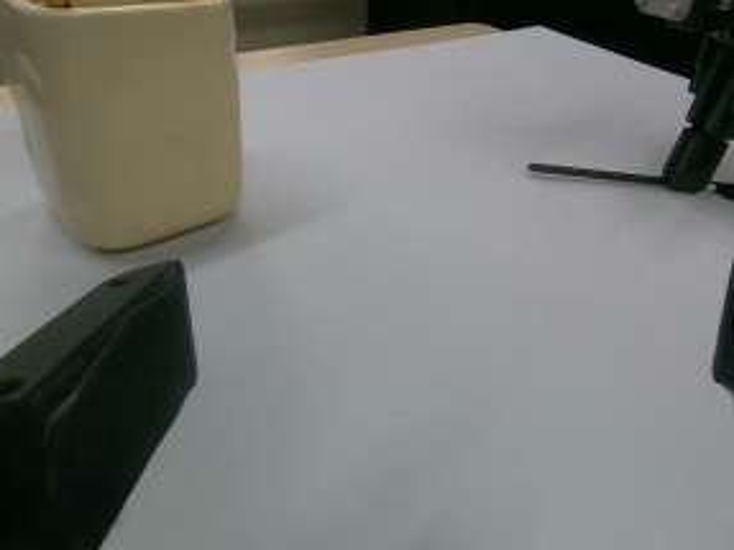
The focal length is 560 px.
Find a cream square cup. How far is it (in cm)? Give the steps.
Location: (118, 62)
Endpoints: (17, 109), (237, 94)
Apparent size = √((237 − 17)² + (109 − 94)²) = 221 px
Physical size ≈ 9.1 cm
Distance = focal length × physical size ÷ apparent size = 560 × 9.1 ÷ 221 = 23.1 cm
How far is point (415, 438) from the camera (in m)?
0.198
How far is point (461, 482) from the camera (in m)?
0.186
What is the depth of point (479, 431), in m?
0.203
